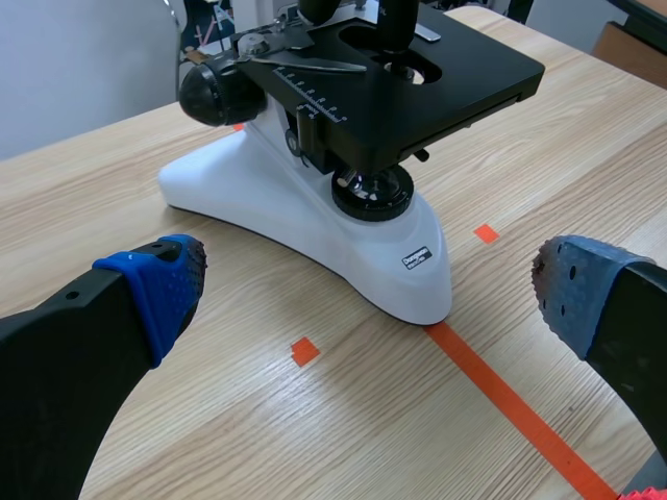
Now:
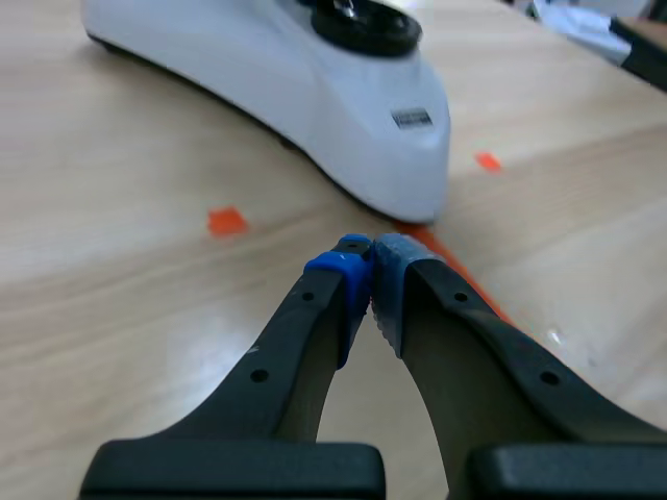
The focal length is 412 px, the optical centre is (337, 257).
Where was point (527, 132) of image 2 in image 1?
[519, 187]
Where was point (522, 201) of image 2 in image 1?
[516, 269]
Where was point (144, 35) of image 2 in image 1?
[213, 206]
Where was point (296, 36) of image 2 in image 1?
[325, 210]
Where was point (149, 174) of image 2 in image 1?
[245, 322]
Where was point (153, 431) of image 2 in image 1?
out of view
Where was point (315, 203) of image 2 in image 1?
[359, 317]
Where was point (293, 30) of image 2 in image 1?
[321, 204]
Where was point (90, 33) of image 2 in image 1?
[172, 204]
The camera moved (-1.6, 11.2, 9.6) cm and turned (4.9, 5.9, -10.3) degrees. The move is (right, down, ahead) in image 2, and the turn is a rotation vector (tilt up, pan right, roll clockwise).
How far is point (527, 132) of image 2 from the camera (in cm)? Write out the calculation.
Match in image 1: (519, 187)
Lens distortion: small
Corrected for the turn = (519, 187) rotated by (-4.9, -5.9, 10.3) degrees = (475, 253)
Disparity in y = 253 − 132 = 121 px
Pixels from centre = 253 − 257 = -4 px
Depth = (focal length × move down − pixels from centre × move ahead) ÷ disparity = (412 × 11.2 − (-4) × 9.6) ÷ 121 = (4614.4 − (-38.4)) ÷ 121 = 4652.8 ÷ 121 = 38.5 cm
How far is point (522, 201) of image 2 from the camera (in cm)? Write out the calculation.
Match in image 1: (516, 269)
Lens distortion: small
Corrected for the turn = (516, 269) rotated by (-4.9, -5.9, 10.3) degrees = (461, 330)
Disparity in y = 330 − 201 = 129 px
Pixels from centre = 330 − 257 = 73 px
Depth = (focal length × move down − pixels from centre × move ahead) ÷ disparity = (412 × 11.2 − 73 × 9.6) ÷ 129 = (4614.4 − 700.8) ÷ 129 = 3913.6 ÷ 129 = 30.3 cm
